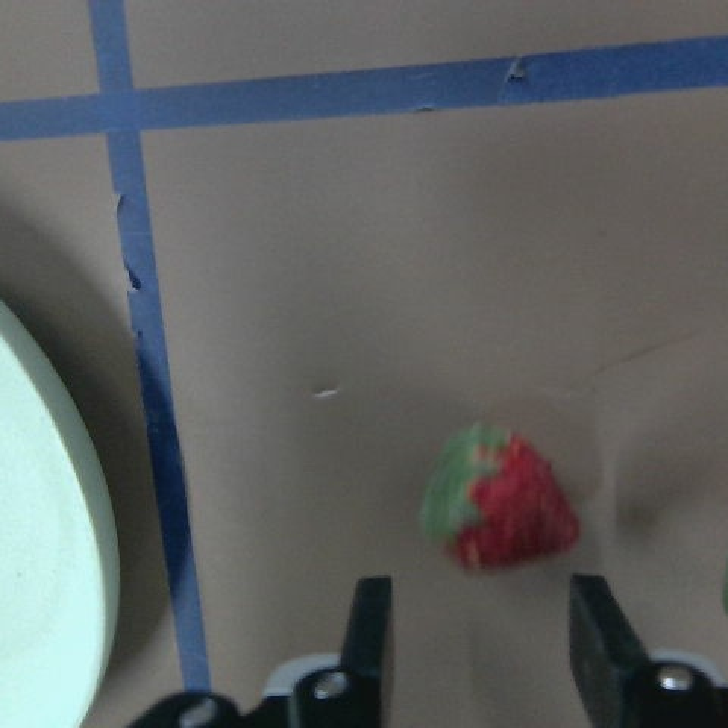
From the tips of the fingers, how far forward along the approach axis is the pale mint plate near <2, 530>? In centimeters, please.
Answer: about 4.7 cm
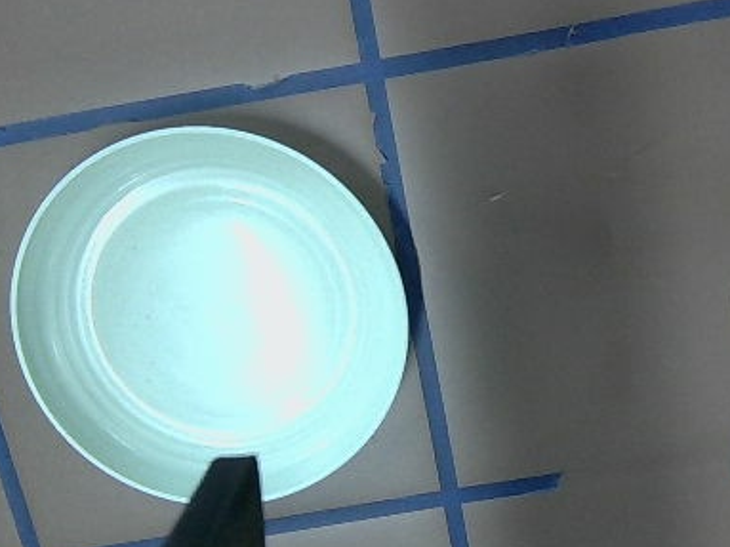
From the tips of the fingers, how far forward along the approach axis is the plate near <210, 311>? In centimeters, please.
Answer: about 29.7 cm
